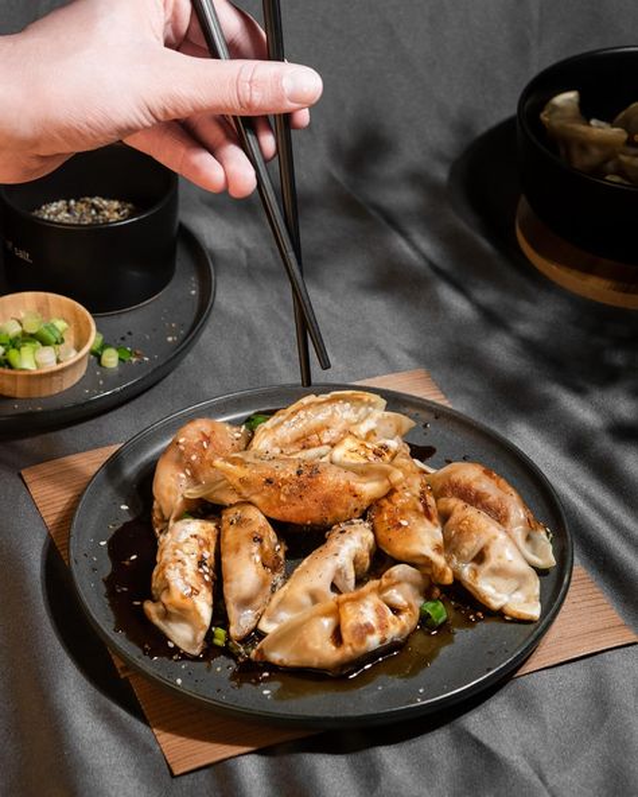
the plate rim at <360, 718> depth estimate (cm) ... 77.6
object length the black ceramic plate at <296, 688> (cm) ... 22.8
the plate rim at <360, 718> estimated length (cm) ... 22.4
